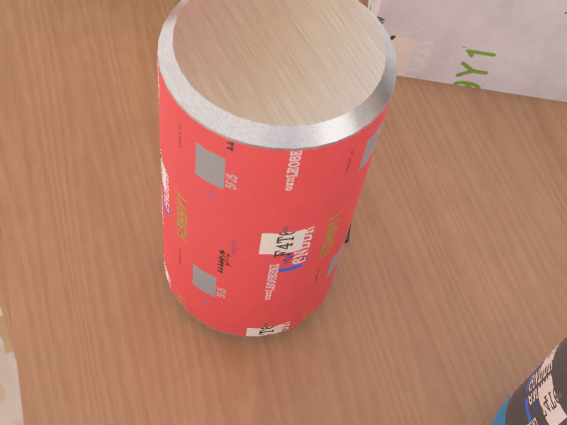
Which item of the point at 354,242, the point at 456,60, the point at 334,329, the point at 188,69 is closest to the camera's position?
the point at 188,69

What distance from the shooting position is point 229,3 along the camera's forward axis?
0.753ft

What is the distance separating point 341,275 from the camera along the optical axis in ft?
1.071

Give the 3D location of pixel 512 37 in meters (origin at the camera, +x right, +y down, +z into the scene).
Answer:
(0.100, -0.077, 0.360)

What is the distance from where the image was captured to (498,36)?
1.184 feet

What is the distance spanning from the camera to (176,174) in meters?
0.241

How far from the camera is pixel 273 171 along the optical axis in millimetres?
217

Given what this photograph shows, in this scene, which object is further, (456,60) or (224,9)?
(456,60)

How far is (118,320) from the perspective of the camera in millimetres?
306

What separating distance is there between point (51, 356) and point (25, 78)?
134 millimetres

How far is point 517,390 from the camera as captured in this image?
0.929ft

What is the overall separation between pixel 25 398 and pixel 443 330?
15.5 cm

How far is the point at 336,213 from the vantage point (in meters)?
0.248

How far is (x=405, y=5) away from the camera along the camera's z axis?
1.155ft

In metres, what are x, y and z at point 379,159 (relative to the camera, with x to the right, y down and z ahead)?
(0.042, -0.023, 0.361)

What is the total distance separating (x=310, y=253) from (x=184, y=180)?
4.9 cm

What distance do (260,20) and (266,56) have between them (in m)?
0.014

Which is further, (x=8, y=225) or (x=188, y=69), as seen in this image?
(x=8, y=225)

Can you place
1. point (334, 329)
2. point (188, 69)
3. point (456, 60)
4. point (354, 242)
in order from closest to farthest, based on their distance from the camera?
point (188, 69), point (334, 329), point (354, 242), point (456, 60)

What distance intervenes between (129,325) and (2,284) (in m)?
0.051

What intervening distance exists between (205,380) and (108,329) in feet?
0.134

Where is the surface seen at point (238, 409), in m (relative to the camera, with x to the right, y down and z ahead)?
(-0.016, 0.070, 0.292)
